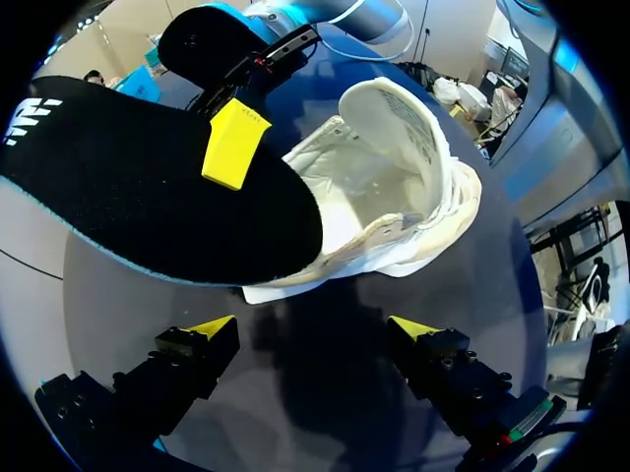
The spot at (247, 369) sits 17.7cm from the camera.
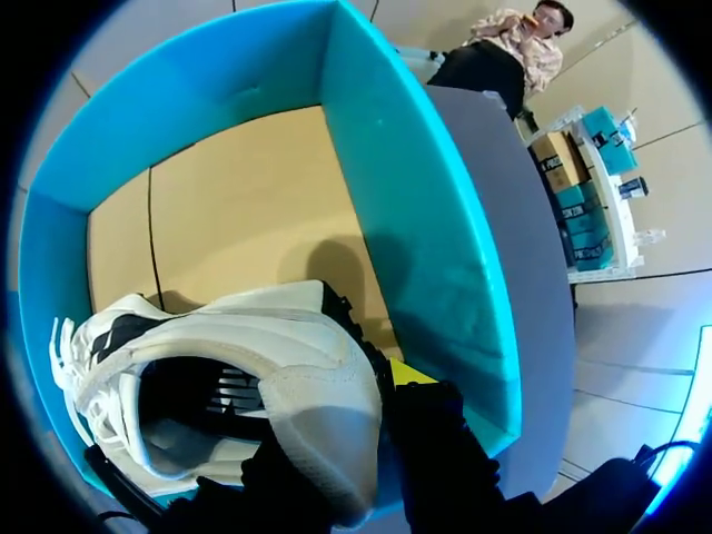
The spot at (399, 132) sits 9.7cm from the camera.
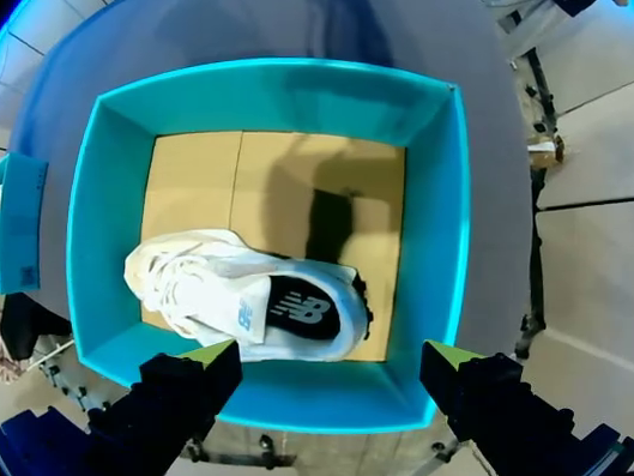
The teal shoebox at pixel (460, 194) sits 16.6cm from the camera.
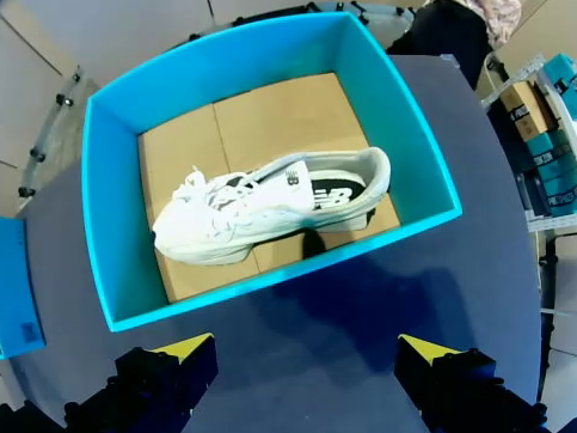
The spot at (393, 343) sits 31.3cm from the camera.
